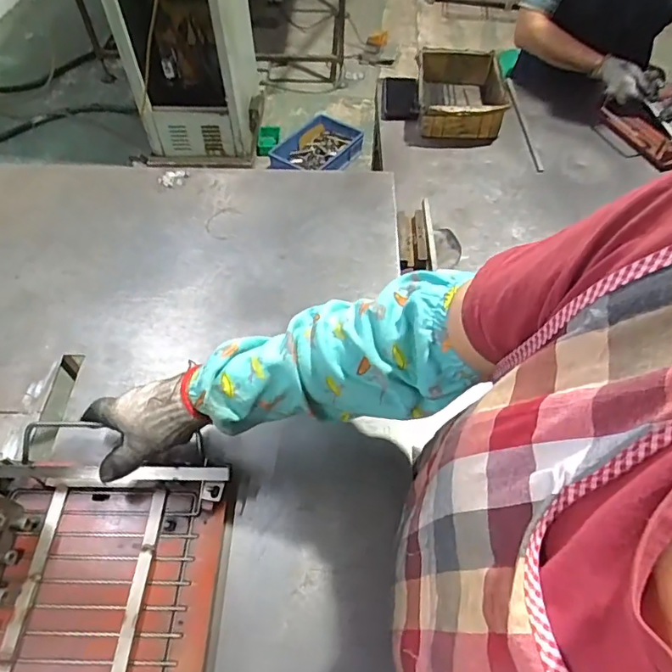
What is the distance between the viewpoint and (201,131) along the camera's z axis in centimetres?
193.5

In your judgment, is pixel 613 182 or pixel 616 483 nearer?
pixel 616 483

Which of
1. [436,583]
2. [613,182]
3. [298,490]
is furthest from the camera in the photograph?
[613,182]

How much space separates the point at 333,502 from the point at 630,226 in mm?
371

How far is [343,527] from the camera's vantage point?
1.613 ft

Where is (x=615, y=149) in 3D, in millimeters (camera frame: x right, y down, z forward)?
(587, -391, 1064)

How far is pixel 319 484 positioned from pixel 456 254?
1.663 feet

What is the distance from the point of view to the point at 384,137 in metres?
1.103

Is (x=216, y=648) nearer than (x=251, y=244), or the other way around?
(x=216, y=648)

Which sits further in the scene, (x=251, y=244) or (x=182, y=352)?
(x=251, y=244)

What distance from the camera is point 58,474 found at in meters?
0.491

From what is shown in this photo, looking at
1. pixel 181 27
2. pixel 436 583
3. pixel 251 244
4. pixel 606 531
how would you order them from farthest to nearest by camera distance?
pixel 181 27, pixel 251 244, pixel 436 583, pixel 606 531

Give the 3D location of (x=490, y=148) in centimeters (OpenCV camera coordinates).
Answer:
(32.3, -39.0, 105.5)

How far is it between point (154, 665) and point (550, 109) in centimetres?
125.1

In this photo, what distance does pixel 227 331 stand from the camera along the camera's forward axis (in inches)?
24.68

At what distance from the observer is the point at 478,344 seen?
0.351 metres

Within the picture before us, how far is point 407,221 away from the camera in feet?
2.838

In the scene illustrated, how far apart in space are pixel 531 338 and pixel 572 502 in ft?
0.339

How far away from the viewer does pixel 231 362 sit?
44.1 centimetres

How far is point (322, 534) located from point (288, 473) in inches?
2.79

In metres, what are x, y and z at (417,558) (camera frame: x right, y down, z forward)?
(0.054, 0.147, 0.334)

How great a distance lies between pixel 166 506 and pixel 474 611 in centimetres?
33.6

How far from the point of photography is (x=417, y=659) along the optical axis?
308mm
